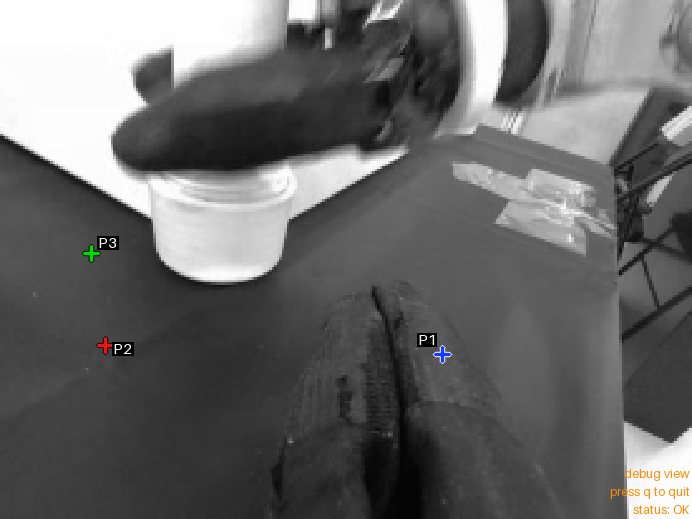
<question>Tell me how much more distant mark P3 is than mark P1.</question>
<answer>11.3 centimeters.</answer>
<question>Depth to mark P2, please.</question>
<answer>14.5 centimeters.</answer>
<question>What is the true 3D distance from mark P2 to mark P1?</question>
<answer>12.2 centimeters.</answer>
